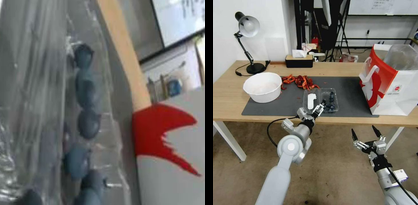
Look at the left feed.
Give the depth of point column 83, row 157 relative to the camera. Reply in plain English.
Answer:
Estimated at 8.0 inches.
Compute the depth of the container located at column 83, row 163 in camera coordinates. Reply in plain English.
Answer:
About 7.9 inches from the camera.
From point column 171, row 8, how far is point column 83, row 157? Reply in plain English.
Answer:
About 115.2 inches, straight-line.
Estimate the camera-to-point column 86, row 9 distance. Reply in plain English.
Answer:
13.3 inches or so.
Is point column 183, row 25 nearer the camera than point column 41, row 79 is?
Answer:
nope
